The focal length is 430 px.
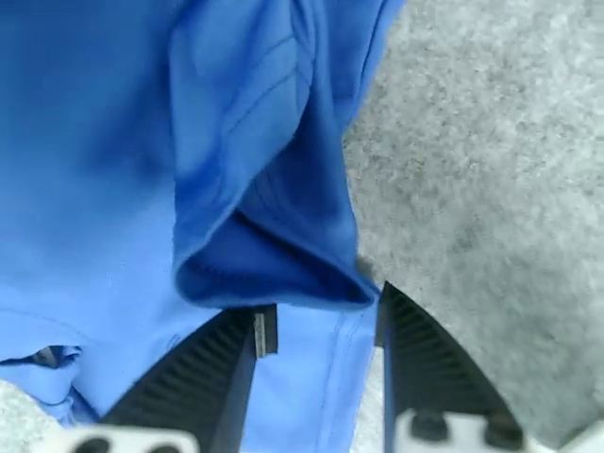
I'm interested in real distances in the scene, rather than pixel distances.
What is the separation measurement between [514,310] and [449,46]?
4.48 inches

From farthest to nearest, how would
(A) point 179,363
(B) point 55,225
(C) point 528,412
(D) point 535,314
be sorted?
(C) point 528,412
(D) point 535,314
(B) point 55,225
(A) point 179,363

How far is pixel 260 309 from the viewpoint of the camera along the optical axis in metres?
0.125

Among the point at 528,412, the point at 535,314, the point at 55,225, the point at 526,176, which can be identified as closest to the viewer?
the point at 55,225

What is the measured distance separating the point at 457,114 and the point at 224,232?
0.297ft

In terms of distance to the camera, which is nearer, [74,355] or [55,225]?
[55,225]

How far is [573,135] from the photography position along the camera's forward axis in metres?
0.153

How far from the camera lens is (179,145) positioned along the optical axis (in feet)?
0.406

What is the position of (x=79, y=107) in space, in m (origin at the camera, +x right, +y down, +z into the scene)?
(-0.063, -0.035, 0.123)

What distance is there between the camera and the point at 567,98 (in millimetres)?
148

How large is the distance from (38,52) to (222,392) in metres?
0.103

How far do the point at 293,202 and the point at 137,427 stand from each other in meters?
0.082

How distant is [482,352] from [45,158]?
0.188 metres

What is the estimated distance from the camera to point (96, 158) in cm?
12.9

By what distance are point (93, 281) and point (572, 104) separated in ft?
0.573

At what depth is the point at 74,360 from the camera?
0.560 ft

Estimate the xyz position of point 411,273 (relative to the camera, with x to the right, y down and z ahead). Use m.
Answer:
(0.046, 0.019, 0.176)

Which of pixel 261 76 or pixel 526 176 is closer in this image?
pixel 261 76

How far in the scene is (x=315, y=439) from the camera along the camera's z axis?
21.4 cm

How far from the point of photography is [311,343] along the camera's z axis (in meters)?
0.188

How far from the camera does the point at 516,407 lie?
20.9 centimetres

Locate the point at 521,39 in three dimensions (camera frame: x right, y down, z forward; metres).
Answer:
(0.073, -0.062, 0.140)
